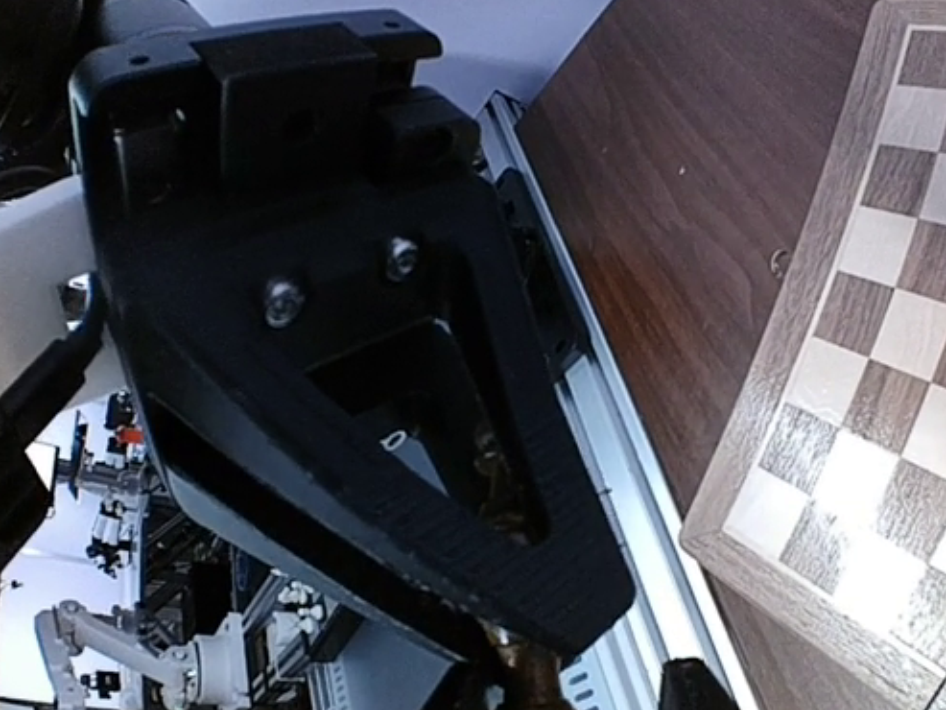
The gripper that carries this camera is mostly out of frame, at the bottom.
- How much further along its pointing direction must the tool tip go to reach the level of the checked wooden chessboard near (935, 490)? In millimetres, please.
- About 108 millimetres, forward only.
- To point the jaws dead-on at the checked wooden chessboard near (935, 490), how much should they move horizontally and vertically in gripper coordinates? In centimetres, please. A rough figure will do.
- Shift 13 centimetres to the right and 5 centimetres down.
